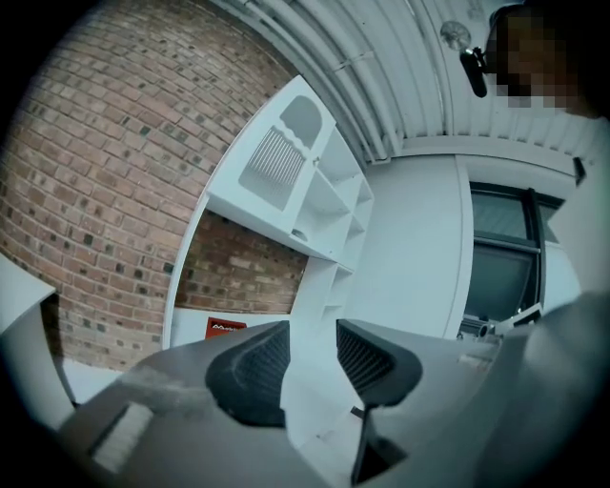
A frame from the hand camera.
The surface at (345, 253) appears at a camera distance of 42.2 in.
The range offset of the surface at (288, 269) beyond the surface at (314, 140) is 16.2 in.
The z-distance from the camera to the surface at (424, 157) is 45.1 in.
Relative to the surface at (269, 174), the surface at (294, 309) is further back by 18.2 in.
